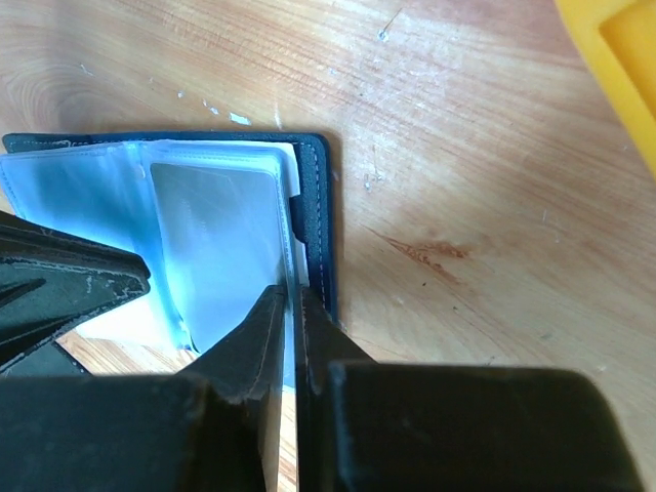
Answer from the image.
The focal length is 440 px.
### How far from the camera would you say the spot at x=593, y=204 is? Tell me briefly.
Maybe 106 mm.

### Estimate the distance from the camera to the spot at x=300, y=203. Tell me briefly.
135 mm.

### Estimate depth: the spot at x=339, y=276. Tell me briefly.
About 149 mm.

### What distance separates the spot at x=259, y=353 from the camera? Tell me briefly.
That's 86 mm.

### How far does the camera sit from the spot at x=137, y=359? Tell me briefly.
Approximately 238 mm.

